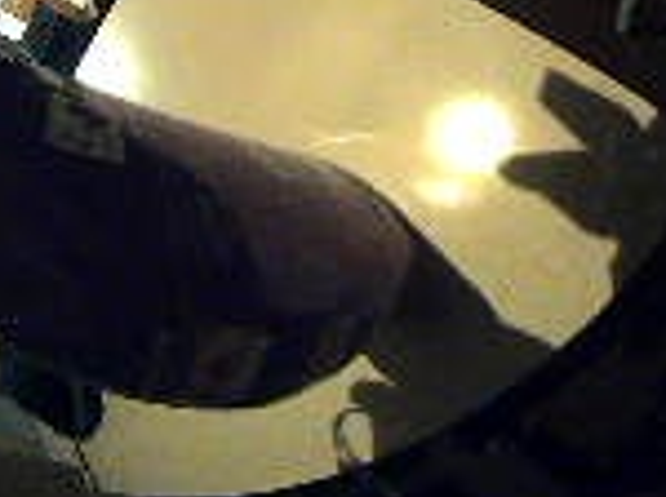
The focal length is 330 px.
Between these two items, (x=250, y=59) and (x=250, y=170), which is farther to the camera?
(x=250, y=59)

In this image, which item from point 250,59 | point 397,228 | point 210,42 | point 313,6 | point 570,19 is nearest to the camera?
point 397,228

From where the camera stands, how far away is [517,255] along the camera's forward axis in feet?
0.362

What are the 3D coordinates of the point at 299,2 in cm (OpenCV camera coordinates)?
(-2.6, -14.7, 16.9)

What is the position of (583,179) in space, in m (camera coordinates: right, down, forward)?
(0.080, -0.013, 0.093)

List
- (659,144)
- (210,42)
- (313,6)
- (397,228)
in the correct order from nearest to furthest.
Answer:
(659,144), (397,228), (313,6), (210,42)

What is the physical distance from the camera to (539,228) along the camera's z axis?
0.105 meters

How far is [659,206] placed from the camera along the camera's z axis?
0.080 metres

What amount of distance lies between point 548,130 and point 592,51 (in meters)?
0.849

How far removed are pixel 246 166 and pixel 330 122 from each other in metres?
0.081

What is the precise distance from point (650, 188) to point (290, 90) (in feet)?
0.565

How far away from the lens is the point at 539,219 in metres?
0.104

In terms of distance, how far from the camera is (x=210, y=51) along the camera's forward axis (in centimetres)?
23.0

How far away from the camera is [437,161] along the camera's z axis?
0.124m

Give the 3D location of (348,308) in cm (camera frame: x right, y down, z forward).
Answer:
(0.4, 1.7, 10.2)

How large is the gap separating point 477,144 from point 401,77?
47 mm

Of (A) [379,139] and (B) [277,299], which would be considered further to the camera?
(A) [379,139]

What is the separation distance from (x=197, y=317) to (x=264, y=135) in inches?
5.76

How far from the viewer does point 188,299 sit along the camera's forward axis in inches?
2.32

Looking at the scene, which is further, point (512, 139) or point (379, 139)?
point (379, 139)

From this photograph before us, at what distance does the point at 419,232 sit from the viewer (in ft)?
0.431

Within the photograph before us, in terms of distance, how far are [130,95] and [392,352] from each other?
37.5cm

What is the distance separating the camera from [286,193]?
0.094 m
